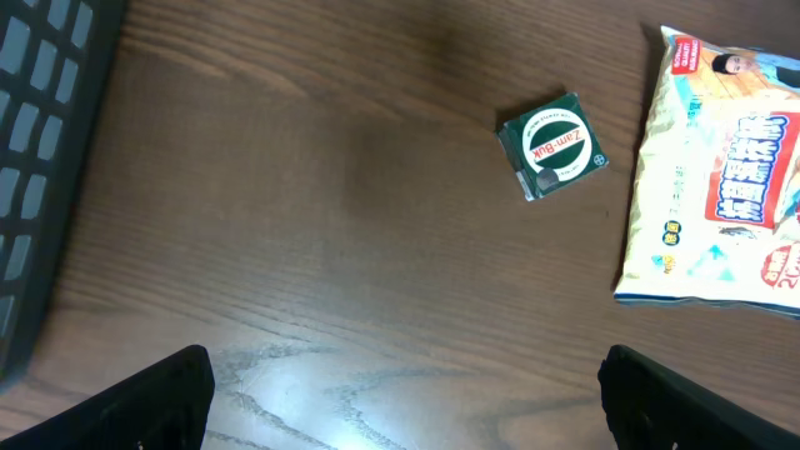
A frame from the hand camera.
the green packet or the snack bag at 713,250 closer to fingers
Reply in plain English.

I'd say the green packet.

